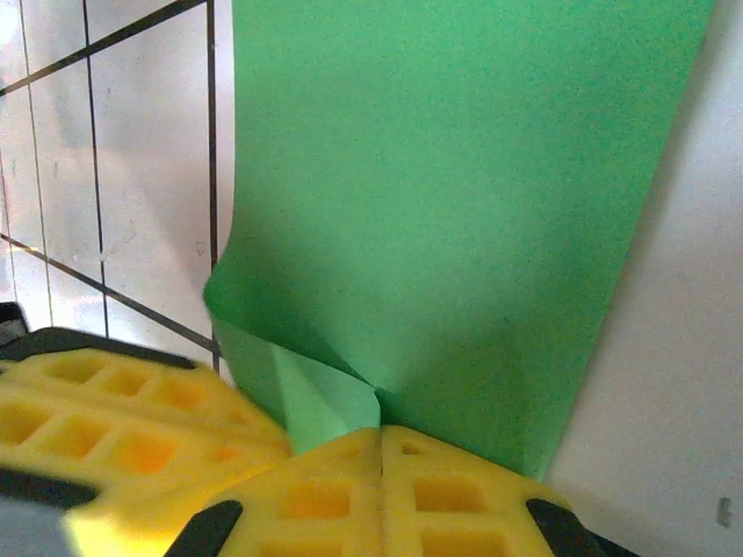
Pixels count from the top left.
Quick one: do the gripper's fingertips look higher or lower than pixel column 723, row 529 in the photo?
higher
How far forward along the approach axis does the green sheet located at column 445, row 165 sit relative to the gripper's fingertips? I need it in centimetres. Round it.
1 cm
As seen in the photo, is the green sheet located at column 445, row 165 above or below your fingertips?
above
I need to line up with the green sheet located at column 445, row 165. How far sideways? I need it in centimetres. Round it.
right 1 cm
